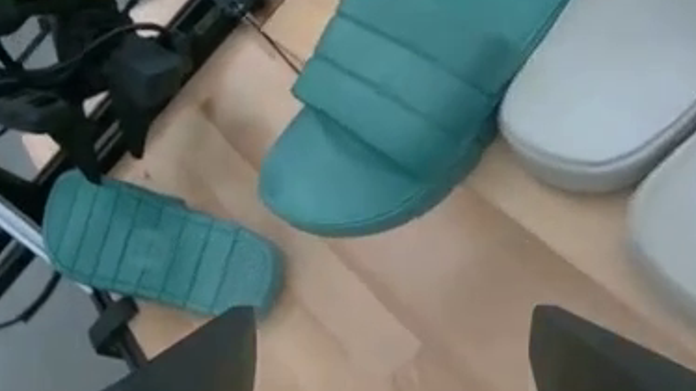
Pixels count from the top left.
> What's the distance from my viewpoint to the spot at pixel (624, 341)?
3.5 inches.
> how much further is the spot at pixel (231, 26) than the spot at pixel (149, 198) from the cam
5.2 inches.
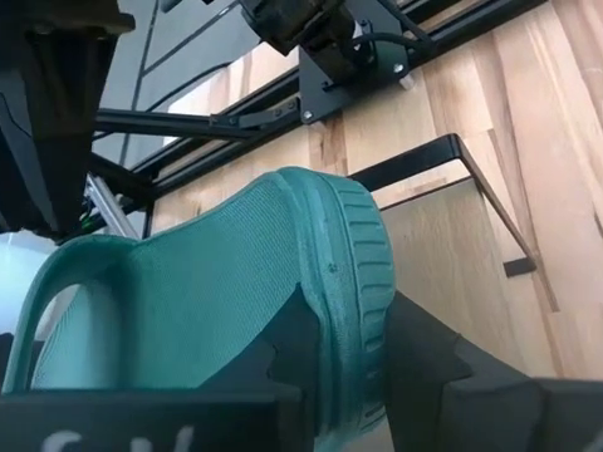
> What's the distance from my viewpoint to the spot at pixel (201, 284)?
5.8 inches.
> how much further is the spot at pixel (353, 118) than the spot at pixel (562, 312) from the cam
6.2 inches.
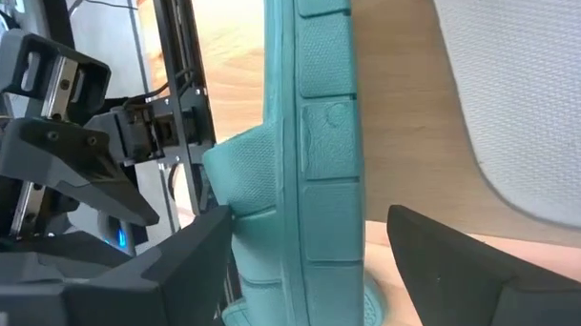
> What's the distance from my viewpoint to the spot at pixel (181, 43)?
19.9 inches.
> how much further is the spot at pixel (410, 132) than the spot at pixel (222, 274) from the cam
2.7 inches.
